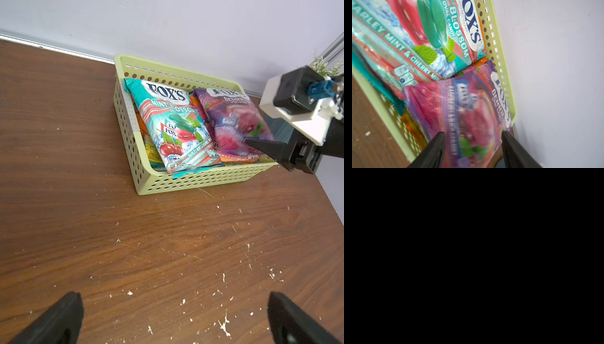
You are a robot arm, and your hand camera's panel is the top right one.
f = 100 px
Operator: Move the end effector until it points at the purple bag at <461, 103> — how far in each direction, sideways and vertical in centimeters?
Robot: 0.9 cm to the left / 1.1 cm up
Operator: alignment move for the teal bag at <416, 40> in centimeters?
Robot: 5.7 cm to the left / 7.9 cm up
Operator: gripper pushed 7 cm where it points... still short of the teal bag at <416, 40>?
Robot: Nope
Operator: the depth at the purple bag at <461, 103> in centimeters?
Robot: Roughly 12.3 cm
